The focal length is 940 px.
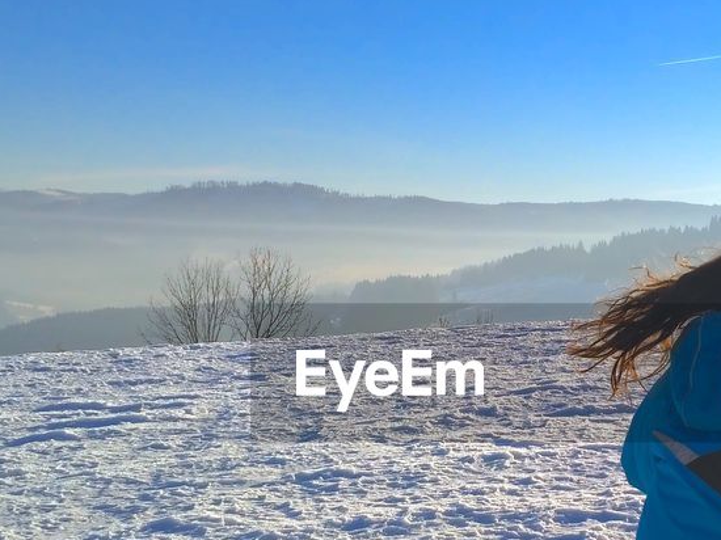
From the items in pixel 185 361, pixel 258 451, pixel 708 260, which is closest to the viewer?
pixel 708 260

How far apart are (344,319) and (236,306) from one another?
3.26 metres

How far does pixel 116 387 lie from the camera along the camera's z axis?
35.2ft

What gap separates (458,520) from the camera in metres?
5.62

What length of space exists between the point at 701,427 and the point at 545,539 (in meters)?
3.42

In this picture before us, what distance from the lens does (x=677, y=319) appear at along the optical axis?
215 cm

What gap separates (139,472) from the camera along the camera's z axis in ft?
23.9

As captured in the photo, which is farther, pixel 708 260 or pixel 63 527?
pixel 63 527

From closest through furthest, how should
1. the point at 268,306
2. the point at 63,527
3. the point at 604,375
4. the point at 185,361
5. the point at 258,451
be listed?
the point at 63,527 < the point at 258,451 < the point at 604,375 < the point at 185,361 < the point at 268,306

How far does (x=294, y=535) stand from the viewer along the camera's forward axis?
5.60 m

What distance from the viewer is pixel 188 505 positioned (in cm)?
638

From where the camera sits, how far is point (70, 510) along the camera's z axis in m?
6.50

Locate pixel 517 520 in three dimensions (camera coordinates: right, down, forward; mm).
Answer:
(946, 1524, 5481)

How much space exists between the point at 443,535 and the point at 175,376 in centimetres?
636

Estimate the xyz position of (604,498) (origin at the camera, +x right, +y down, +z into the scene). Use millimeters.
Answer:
(1555, 1461, 5713)

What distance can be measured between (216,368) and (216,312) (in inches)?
692

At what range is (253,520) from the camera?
594 centimetres

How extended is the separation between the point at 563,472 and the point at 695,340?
4618 millimetres

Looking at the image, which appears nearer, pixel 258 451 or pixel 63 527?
pixel 63 527

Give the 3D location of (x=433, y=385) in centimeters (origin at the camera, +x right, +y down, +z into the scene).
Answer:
(79, 126, 996)

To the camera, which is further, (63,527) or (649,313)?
(63,527)

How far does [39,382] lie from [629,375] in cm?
995

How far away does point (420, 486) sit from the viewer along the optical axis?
6.41 m
